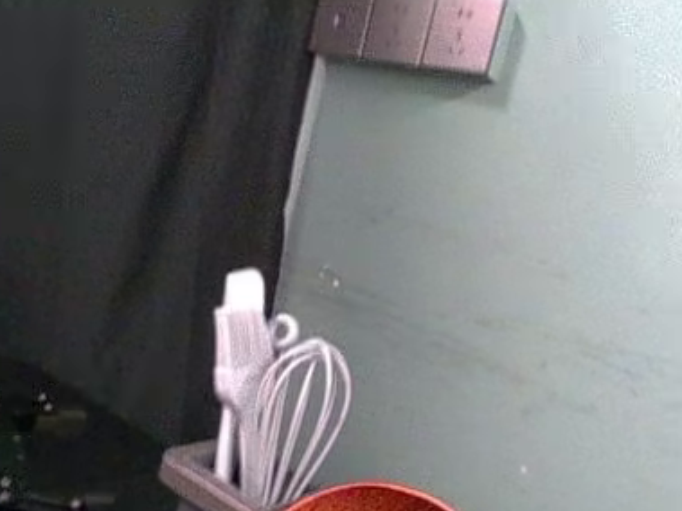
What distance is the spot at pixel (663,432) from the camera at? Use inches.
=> 29.2 in
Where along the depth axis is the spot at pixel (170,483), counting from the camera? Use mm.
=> 351 mm
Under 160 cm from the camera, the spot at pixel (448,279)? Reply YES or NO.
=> YES
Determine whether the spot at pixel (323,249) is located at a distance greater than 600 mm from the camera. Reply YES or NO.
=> YES
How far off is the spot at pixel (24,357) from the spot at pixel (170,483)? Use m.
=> 0.587 m
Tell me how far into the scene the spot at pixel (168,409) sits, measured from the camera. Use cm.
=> 99.2 cm
